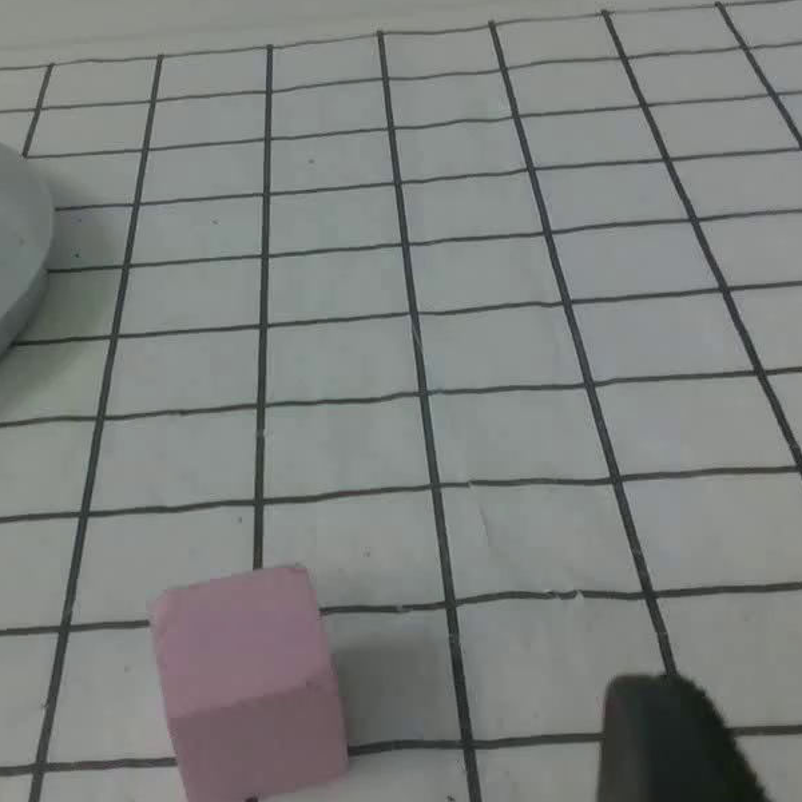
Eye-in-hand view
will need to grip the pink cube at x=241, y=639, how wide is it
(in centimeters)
3
